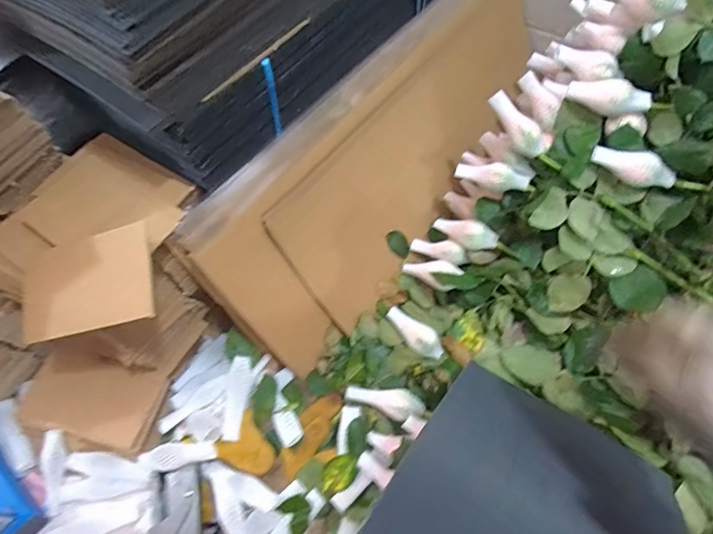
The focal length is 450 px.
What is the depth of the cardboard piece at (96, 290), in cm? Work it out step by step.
Edge pixels: (22, 300), (152, 271)
Physical size ≈ 11.5 cm
Size in pixels = √((152 − 22)² + (300 − 271)²) = 133 px
Distance = focal length × physical size ÷ size in pixels = 450 × 11.5 ÷ 133 = 38.9 cm
